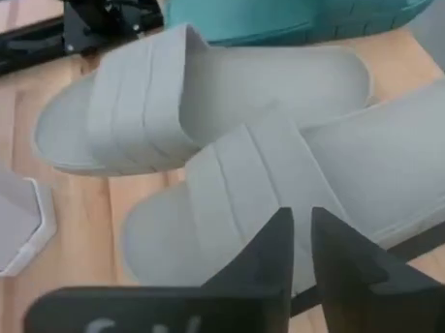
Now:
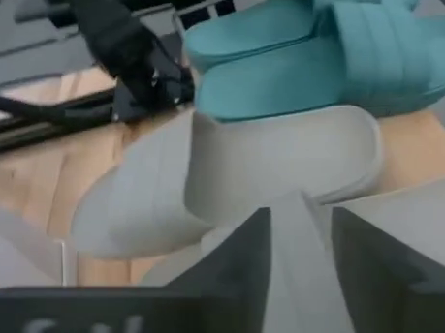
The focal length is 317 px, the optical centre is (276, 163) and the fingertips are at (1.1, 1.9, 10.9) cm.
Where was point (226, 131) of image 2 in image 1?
[214, 53]
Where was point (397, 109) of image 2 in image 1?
[375, 27]
